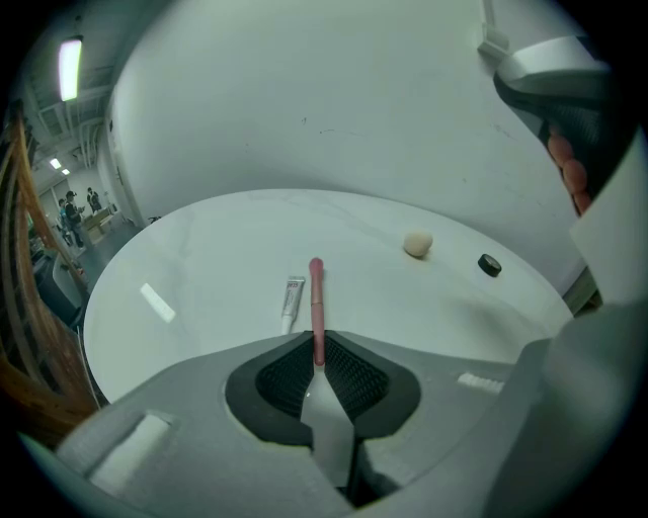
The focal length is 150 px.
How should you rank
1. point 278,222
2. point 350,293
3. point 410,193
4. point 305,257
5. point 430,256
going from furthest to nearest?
point 410,193 → point 278,222 → point 430,256 → point 305,257 → point 350,293

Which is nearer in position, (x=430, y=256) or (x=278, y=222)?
(x=430, y=256)

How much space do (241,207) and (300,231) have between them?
0.187 metres

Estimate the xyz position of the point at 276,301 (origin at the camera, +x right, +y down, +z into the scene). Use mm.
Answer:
(-48, 47, 153)

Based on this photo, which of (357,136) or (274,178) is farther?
(274,178)

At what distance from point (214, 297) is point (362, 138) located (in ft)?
1.667

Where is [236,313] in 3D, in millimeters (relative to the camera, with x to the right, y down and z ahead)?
(-88, 57, 138)

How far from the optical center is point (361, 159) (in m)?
0.404

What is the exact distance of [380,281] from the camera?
0.183m

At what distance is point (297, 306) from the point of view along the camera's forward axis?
14.7cm

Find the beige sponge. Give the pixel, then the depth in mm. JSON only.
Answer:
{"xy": [417, 245], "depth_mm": 211}

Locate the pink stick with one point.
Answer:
(316, 298)

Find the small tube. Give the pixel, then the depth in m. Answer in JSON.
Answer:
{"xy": [293, 298], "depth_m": 0.151}

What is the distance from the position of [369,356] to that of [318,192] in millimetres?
446

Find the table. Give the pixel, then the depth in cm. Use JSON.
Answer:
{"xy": [182, 272], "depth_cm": 16.9}

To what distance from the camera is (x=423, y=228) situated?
1.024 ft

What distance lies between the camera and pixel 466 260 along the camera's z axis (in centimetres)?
23.1

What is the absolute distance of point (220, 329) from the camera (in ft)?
0.404

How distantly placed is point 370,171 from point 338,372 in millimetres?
492

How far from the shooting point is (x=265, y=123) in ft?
1.351

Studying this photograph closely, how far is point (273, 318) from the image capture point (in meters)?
0.139
